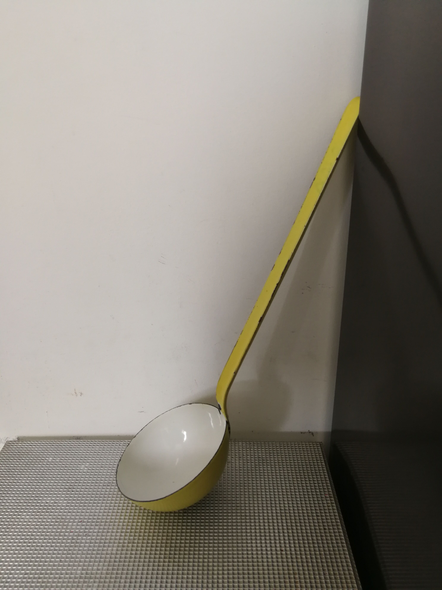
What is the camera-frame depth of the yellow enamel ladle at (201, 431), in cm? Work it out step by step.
Edges: (358, 113), (116, 485)
Real size parallel to the image plane ≈ 34.5 cm
Apparent size = √((358 - 116)² + (485 - 113)²) = 444 px
Focal length ≈ 460 px
Depth = focal length · real size / apparent size = 460 · 34.5 / 444 = 35.7 cm
